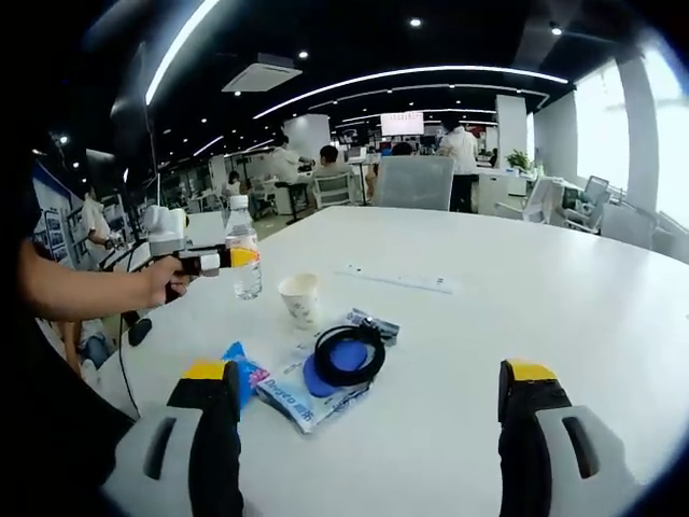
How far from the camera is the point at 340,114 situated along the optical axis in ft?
17.729

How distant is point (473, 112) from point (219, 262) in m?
6.520

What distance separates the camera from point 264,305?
0.480 metres

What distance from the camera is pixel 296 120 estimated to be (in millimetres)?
4921

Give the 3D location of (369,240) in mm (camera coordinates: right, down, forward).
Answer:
(16, -74, 747)

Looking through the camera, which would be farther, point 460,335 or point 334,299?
point 334,299

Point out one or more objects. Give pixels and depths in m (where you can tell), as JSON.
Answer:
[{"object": "paper cup", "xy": [298, 298], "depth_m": 0.361}, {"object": "water bottle", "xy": [243, 262]}]

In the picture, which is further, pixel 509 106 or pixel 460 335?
pixel 509 106

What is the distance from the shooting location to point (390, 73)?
3064 millimetres

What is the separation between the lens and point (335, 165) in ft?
9.164

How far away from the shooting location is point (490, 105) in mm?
4106

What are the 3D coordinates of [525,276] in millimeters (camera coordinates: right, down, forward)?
(397, 32, 464)

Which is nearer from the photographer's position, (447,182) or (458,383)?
(458,383)

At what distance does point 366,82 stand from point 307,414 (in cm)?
548.7

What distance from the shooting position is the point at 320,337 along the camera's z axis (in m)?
0.335

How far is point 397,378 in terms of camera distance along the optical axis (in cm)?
29.2

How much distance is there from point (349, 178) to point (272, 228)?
162.7 cm

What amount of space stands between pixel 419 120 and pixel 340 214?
2.609m
